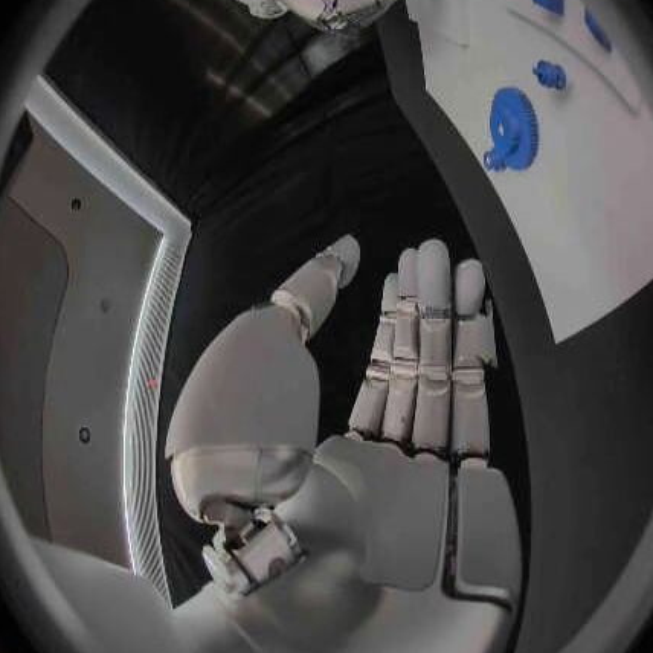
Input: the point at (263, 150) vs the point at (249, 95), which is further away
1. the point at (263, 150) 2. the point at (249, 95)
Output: 1
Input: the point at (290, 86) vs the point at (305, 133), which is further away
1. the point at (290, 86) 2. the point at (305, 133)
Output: 2
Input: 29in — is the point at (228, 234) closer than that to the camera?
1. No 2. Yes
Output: 1
